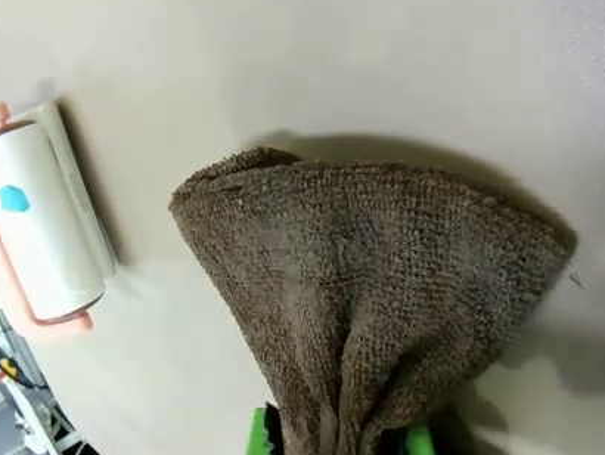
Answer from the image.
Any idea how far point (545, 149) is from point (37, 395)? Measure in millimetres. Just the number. 2204
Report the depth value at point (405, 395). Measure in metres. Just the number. 0.120
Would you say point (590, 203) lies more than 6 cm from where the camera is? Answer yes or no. yes
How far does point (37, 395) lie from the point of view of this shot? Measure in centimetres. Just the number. 189.2
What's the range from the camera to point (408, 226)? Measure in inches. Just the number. 4.4
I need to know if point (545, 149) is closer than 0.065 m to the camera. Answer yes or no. no
